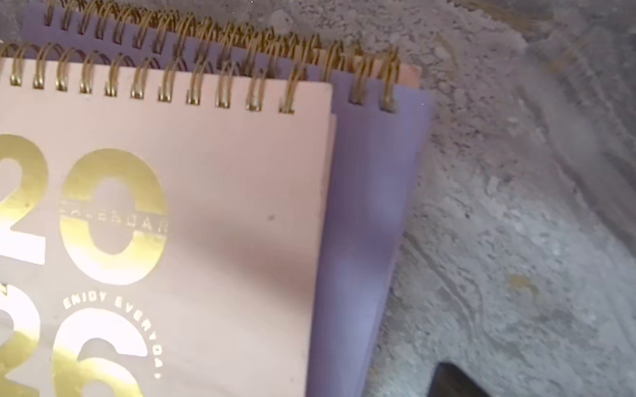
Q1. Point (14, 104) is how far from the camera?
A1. About 14.0 cm.

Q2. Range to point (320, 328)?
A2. About 15.0 cm.

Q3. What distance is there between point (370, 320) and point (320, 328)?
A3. About 1.4 cm.

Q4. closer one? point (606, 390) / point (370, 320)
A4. Point (370, 320).

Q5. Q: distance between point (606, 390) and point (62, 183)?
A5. About 17.6 cm.

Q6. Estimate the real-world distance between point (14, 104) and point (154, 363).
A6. About 8.8 cm.

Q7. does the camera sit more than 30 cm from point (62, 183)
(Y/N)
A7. N.

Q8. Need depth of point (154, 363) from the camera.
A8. About 14.3 cm.

